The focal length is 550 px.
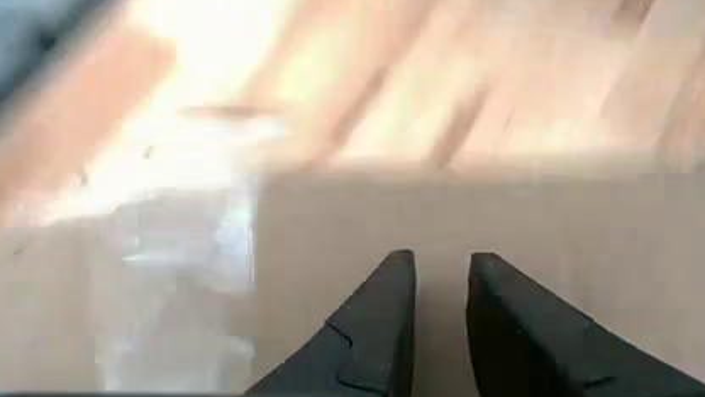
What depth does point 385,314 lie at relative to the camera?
0.251ft

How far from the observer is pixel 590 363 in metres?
0.06

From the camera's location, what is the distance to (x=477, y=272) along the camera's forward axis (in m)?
0.09

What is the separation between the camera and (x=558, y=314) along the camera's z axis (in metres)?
0.07

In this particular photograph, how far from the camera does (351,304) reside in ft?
0.26

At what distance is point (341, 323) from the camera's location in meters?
0.07

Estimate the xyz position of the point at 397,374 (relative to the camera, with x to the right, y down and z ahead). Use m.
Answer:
(0.005, 0.021, 0.066)

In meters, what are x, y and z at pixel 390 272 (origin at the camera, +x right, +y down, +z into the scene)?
(0.007, 0.012, 0.093)

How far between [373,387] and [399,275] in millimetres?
35

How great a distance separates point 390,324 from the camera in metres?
0.07

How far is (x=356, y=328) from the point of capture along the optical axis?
73mm

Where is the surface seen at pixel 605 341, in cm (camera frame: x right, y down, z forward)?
(3.1, 1.8, 6.6)

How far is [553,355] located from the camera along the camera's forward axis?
0.06 meters
